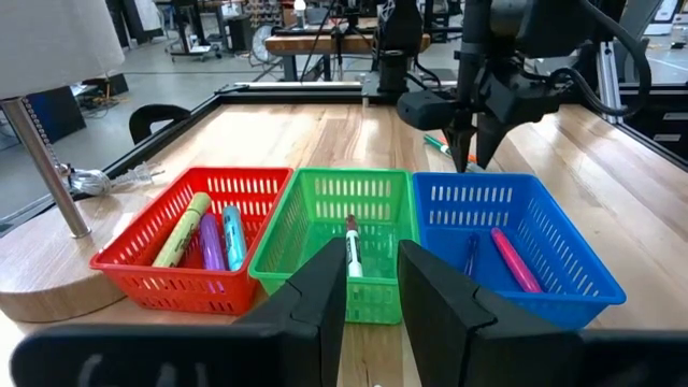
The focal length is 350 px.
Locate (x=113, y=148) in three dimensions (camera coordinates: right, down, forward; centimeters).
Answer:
(-146.5, -29.5, 216.7)

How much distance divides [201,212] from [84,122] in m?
2.965

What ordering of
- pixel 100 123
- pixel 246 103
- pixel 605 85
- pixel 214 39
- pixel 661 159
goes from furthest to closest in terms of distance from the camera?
pixel 214 39 → pixel 100 123 → pixel 246 103 → pixel 605 85 → pixel 661 159

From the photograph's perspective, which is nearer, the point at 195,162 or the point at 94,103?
the point at 195,162

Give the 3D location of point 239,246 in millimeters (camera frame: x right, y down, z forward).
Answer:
(-93, 44, 301)

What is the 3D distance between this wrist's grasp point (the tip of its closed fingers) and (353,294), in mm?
130

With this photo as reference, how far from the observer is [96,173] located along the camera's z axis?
36.9 centimetres

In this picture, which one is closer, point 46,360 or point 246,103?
point 46,360

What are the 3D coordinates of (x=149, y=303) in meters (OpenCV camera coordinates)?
(-0.153, 0.084, 0.268)

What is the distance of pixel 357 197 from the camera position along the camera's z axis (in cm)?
35.0

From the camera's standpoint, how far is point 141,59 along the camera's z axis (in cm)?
438.1

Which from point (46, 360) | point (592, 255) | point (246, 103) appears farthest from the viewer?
point (246, 103)

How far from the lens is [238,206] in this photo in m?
0.366

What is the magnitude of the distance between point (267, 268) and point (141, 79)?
411.6cm

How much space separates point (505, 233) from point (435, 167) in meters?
0.155

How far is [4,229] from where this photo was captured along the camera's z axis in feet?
1.187

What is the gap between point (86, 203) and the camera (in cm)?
36.1

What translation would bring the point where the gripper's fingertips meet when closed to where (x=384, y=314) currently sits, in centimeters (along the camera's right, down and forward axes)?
(1.6, 6.3, 13.1)

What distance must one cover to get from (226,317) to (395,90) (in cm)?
56.4

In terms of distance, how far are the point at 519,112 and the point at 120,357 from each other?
1.108ft

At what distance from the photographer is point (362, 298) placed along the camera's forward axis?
232mm

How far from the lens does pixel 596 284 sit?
0.220m

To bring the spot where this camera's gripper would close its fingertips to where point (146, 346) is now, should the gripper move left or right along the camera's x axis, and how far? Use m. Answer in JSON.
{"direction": "left", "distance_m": 0.030}

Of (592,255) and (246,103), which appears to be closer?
(592,255)

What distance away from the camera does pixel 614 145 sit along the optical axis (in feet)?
1.666

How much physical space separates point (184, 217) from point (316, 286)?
0.292 m

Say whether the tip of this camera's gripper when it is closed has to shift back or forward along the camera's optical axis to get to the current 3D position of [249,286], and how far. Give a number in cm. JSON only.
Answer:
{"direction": "forward", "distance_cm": 14.7}
